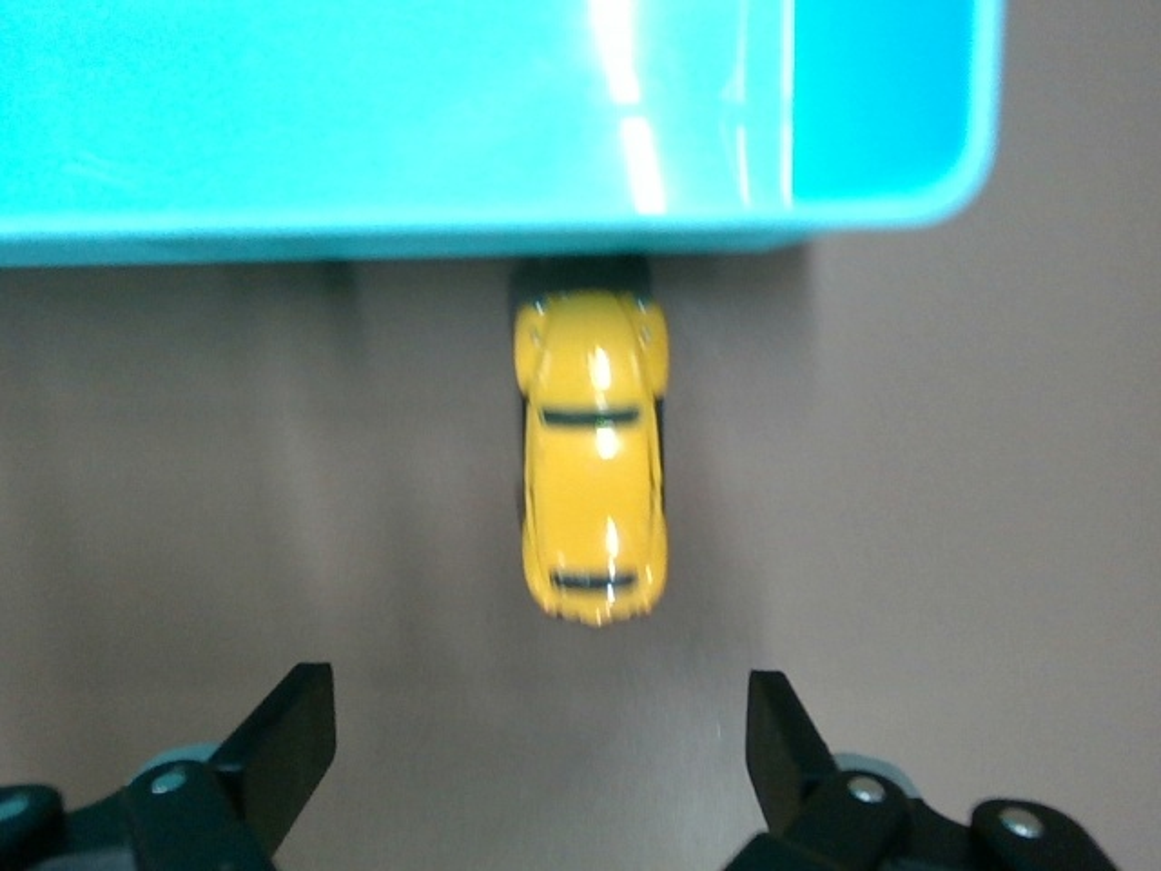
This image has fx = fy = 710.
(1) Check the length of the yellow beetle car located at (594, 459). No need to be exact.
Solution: 11 cm.
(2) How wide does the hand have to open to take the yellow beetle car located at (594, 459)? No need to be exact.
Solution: 4 cm.
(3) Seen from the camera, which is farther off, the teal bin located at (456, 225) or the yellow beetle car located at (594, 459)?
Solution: The yellow beetle car.
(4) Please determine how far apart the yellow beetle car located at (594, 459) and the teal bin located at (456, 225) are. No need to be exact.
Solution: 9 cm.
